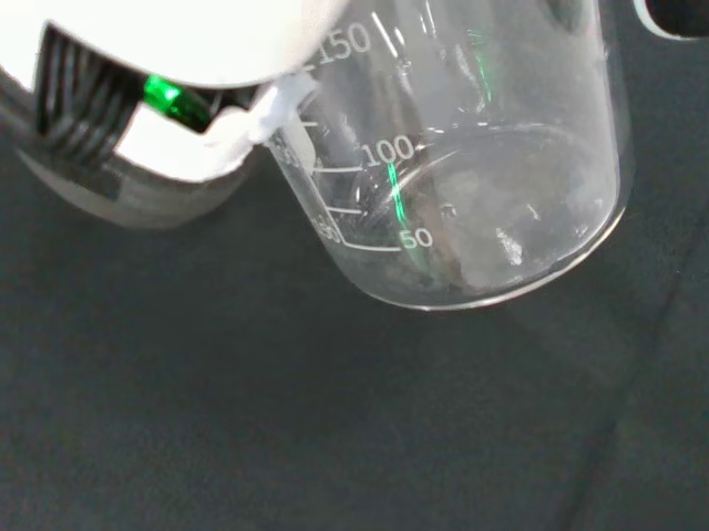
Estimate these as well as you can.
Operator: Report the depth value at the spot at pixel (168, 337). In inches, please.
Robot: 10.2 in
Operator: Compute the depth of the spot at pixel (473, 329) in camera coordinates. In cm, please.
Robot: 29.2 cm
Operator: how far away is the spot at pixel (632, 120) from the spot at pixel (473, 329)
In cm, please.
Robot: 13.8 cm
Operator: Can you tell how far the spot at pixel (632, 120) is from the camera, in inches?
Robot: 13.2 in
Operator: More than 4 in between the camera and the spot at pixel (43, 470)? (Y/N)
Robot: Y
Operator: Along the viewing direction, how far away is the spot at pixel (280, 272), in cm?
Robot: 27.6 cm
